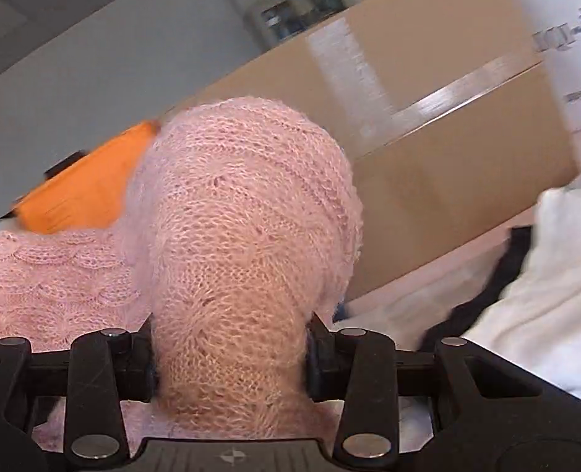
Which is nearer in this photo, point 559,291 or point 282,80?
point 559,291

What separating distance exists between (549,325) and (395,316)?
18.7 centimetres

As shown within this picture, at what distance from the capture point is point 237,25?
381.4 cm

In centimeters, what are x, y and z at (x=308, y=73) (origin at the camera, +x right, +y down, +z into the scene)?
(2.1, -16.5, 45.4)

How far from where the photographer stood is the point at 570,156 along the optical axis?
459 millimetres

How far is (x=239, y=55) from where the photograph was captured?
386.2 centimetres

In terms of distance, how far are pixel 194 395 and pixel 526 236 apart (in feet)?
1.211

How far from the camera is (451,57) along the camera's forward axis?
43.9 centimetres

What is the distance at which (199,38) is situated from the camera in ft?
12.421

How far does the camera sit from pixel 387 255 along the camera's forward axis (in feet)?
1.660

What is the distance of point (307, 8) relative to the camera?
11.465 feet

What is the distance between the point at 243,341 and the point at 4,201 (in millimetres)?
4437

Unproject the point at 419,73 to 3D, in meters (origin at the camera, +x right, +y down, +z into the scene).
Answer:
(0.137, -0.164, 0.446)

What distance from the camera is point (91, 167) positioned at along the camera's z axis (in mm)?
475

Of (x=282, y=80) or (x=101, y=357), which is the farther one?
(x=282, y=80)

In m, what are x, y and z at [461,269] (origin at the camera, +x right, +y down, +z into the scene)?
(0.171, 0.035, 0.439)

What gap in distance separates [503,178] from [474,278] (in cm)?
13.4

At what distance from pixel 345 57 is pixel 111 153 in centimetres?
27.1

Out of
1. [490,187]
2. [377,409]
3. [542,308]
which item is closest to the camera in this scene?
[377,409]

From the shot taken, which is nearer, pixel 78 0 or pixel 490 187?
pixel 490 187

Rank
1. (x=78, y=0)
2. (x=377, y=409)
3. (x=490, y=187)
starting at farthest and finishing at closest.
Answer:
(x=78, y=0), (x=490, y=187), (x=377, y=409)

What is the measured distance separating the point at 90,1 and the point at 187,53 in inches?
39.51

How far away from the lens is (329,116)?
1.521 feet
